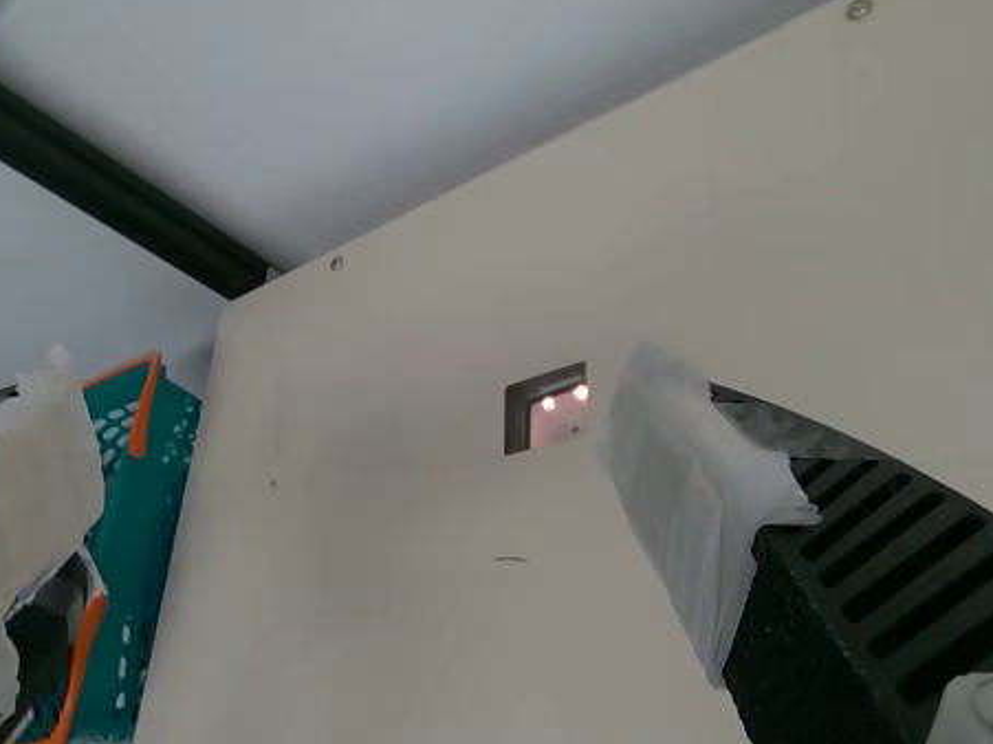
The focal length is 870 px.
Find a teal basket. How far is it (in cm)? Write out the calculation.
Pixel: (146, 417)
Endpoints: (127, 740), (145, 358)
Span in the image = sqrt((145 - 127)**2 + (740 - 358)**2) = 382 px
Physical span ~ 36.1 cm
Distance from the camera = focal length * physical span / span in the image = 870 * 36.1 / 382 = 82.2 cm
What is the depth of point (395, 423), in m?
0.641
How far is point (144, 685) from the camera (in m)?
0.737
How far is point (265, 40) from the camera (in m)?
0.659
